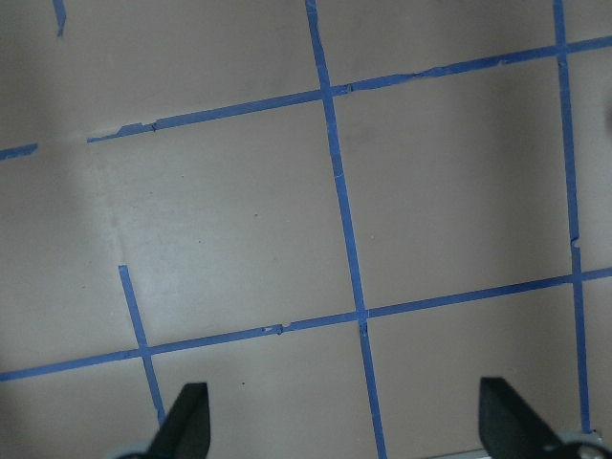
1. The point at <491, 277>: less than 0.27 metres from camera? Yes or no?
No
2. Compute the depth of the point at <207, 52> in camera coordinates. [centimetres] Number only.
44.0
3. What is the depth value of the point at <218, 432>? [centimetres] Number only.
51.8
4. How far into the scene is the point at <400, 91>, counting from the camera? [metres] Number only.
0.448
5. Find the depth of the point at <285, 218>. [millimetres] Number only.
471
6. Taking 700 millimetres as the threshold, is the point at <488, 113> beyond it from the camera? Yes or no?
No
